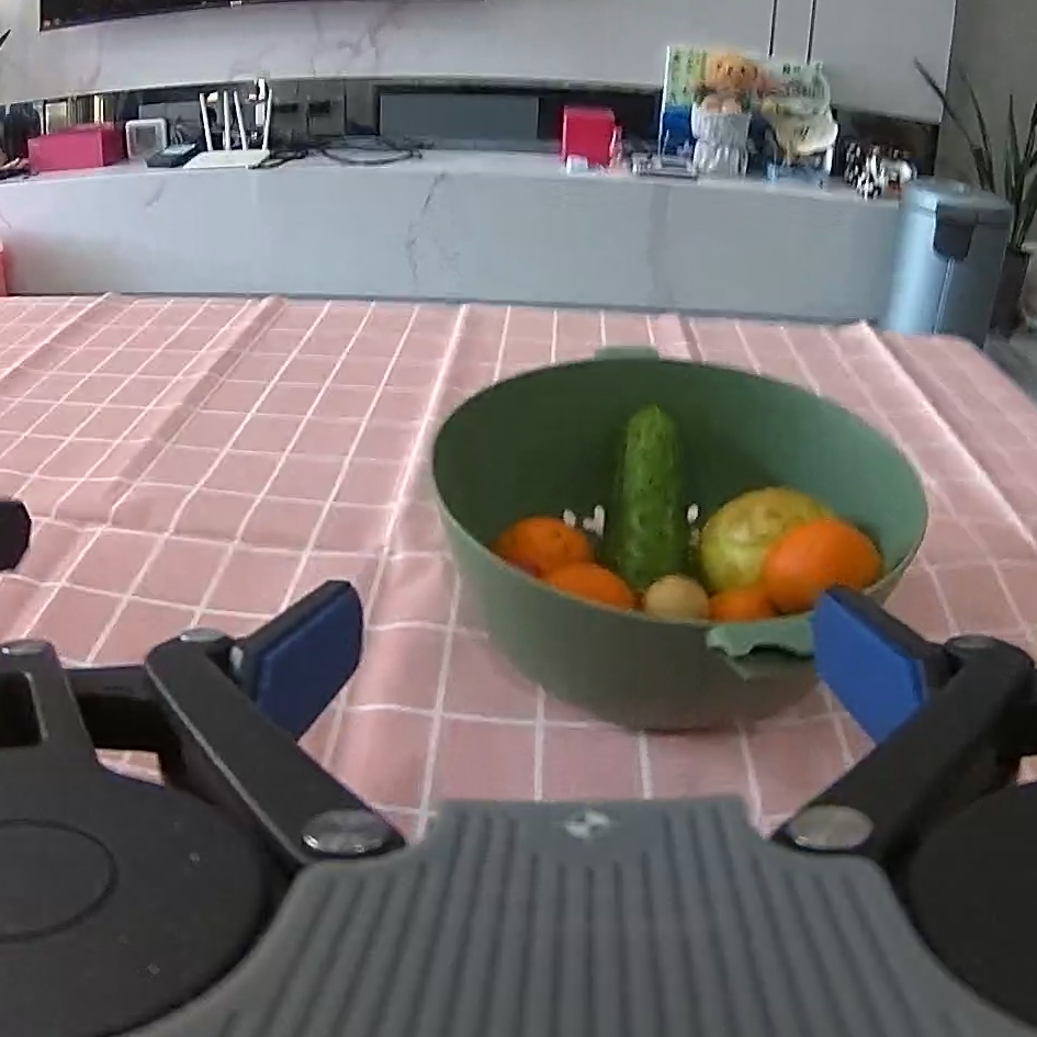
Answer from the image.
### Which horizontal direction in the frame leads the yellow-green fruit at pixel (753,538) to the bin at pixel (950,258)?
Right.

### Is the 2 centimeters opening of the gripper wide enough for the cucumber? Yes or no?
No.

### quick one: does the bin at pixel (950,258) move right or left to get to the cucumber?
Left.

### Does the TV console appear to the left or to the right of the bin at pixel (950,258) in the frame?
Left.

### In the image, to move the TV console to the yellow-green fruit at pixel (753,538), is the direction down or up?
Down.

